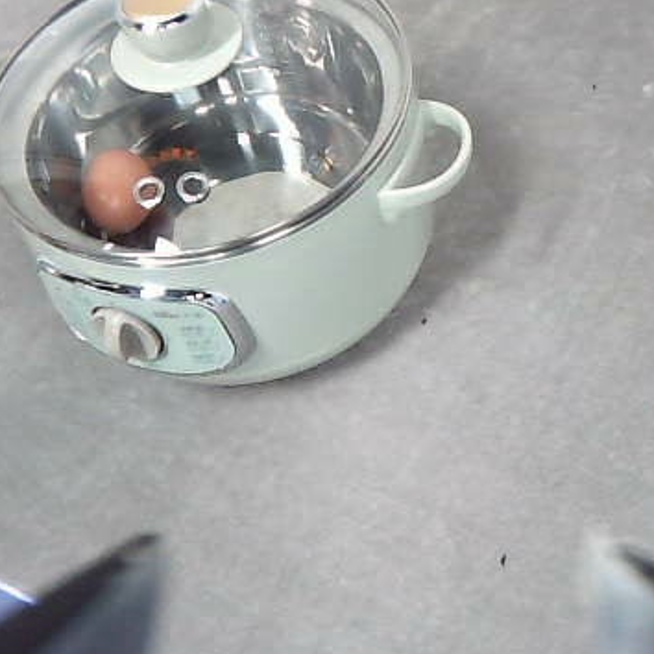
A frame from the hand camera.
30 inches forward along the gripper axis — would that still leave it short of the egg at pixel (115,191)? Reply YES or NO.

NO.

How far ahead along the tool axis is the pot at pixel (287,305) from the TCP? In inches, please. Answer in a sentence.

The axial distance from the jaws to the pot at pixel (287,305) is 12.7 inches.

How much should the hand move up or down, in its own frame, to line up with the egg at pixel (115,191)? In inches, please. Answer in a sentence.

Viewed through the wrist-mounted camera, the egg at pixel (115,191) is displaced vertically from the gripper's boresight by 0.2 inches up.

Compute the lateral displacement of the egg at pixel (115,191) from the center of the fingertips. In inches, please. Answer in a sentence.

The side-to-side move that centers the gripper on the egg at pixel (115,191) is 6.4 inches to the left.

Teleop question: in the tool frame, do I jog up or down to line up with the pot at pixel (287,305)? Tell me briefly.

You'd move down.

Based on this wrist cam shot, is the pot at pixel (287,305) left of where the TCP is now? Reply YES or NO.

YES.

